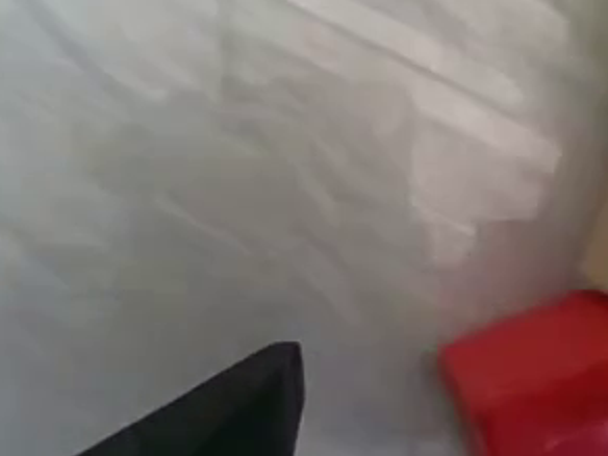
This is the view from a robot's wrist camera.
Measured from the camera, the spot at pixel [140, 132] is 11.2 centimetres away.
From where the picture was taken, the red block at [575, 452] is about 9.9 centimetres away.
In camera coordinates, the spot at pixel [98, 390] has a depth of 11.6 centimetres.
